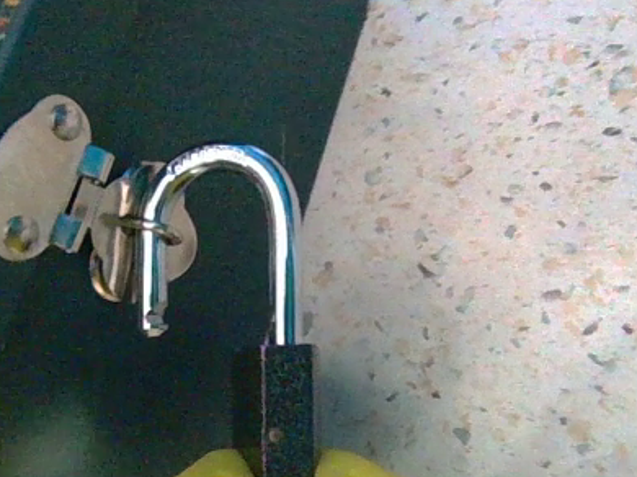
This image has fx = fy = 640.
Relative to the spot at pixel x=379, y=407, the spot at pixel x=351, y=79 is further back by 32 millimetres.
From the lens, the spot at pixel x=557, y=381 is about 103 millimetres away.
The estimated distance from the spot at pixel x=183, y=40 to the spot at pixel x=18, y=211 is 41 millimetres.
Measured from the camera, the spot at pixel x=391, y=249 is 127 millimetres away.
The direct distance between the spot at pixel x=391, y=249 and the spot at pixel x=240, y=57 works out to 46 millimetres.
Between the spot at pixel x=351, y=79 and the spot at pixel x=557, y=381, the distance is 80 millimetres.
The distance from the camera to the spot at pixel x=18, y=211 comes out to 79 millimetres.
